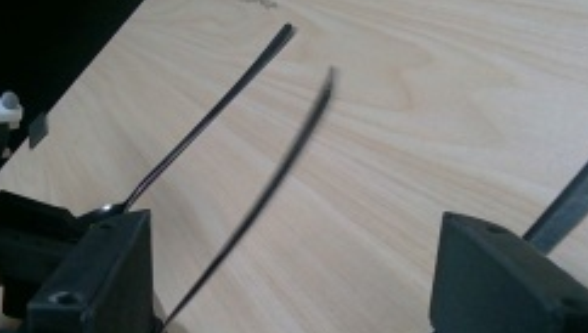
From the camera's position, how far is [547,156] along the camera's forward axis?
0.544 feet

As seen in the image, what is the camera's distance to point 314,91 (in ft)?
0.82

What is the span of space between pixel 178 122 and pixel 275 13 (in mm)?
85

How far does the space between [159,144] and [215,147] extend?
5.3cm

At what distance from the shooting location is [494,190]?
169 millimetres

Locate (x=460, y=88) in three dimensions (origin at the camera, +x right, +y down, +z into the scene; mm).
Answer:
(60, -28, 202)

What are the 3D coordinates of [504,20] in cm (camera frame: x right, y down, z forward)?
(7.7, -5.4, 20.9)

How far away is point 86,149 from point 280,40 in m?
0.17

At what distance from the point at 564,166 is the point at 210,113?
187 millimetres

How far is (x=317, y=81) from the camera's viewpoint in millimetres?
255

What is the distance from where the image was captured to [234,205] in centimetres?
23.7

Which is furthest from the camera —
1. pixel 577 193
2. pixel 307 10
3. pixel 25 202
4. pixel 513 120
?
pixel 307 10

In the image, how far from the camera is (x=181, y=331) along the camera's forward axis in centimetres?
21.0

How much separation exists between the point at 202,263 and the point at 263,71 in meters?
0.11

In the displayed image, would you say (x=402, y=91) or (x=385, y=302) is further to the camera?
(x=402, y=91)

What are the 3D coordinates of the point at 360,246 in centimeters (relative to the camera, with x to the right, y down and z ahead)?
(2.3, 2.8, 18.4)

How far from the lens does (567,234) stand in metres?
0.15

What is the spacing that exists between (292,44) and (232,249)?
12.1 cm

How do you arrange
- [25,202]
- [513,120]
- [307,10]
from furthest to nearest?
[307,10] → [25,202] → [513,120]

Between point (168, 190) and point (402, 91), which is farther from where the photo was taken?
point (168, 190)

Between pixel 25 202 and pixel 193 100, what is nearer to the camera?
pixel 25 202

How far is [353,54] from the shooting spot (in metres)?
0.25

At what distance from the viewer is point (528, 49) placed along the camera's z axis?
7.65 inches
